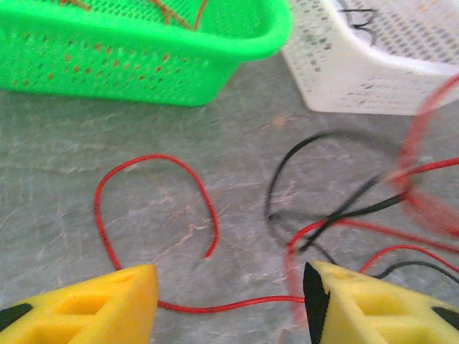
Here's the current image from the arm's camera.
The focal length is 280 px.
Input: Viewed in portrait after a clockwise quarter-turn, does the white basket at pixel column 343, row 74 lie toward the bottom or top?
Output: Bottom
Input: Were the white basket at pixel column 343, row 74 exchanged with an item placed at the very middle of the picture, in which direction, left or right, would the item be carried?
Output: Right
